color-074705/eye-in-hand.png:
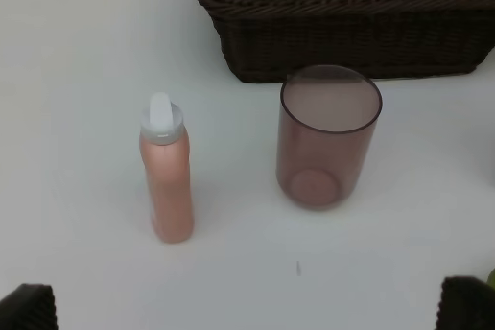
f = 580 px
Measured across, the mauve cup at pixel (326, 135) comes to 2.5 inches.
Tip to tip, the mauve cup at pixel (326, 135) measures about 4.3 inches.
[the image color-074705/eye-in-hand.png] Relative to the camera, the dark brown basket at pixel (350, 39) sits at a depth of 19.8 inches.
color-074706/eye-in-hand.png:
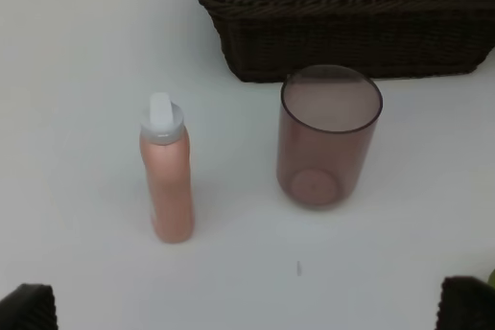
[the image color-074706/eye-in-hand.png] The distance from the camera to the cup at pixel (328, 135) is 15.0 inches.
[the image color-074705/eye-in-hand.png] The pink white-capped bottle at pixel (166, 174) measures 1.2 inches across.
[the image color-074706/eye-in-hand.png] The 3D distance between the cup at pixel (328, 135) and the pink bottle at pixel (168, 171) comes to 4.2 inches.
